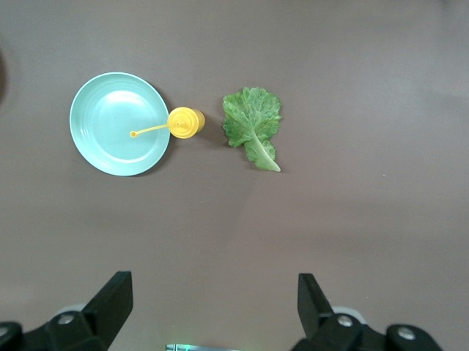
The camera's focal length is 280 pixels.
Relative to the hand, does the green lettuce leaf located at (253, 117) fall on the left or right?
right

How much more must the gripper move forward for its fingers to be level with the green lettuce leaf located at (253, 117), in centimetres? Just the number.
39.8

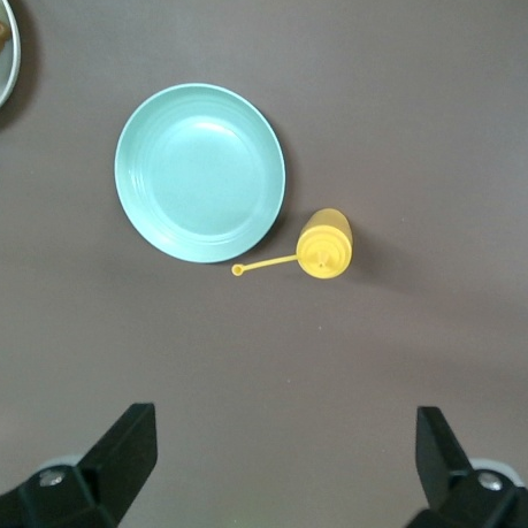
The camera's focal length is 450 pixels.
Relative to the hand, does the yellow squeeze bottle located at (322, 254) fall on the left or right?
right

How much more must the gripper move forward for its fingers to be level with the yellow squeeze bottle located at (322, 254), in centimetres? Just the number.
22.0

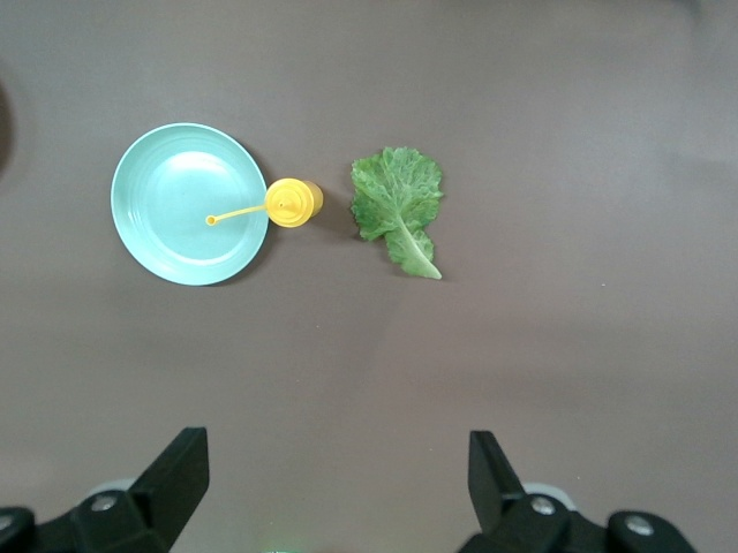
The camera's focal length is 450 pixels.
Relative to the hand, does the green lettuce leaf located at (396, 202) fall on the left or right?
right

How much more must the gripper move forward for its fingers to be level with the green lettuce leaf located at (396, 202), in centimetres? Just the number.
39.8

